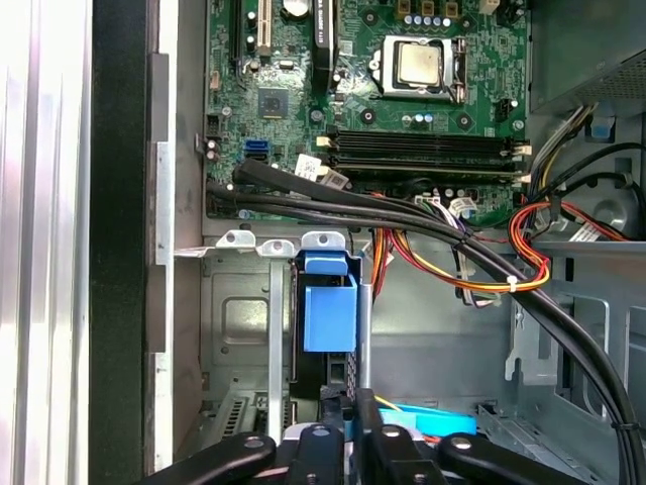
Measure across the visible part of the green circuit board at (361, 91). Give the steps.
Actual size: about 24.6 cm
Endpoints: (207, 91), (525, 91)
Size in the image = 525 - 207 = 318 px
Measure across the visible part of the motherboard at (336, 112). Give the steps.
Actual size: about 24.6 cm
Endpoints: (207, 112), (525, 112)
Size in the image = 525 - 207 = 318 px
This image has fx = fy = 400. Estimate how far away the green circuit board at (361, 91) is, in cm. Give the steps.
Depth = focal length * actual size / size in the image = 400 * 24.6 / 318 = 30.9 cm
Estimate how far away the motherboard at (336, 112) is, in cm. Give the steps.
Depth = focal length * actual size / size in the image = 400 * 24.6 / 318 = 30.9 cm
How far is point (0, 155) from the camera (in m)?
0.297
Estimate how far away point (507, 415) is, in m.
0.316
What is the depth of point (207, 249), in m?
0.158
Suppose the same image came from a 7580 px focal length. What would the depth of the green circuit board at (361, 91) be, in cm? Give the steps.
Depth = focal length * actual size / size in the image = 7580 * 24.6 / 318 = 586.4 cm
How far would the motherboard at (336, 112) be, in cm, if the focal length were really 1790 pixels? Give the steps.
Depth = focal length * actual size / size in the image = 1790 * 24.6 / 318 = 138.5 cm
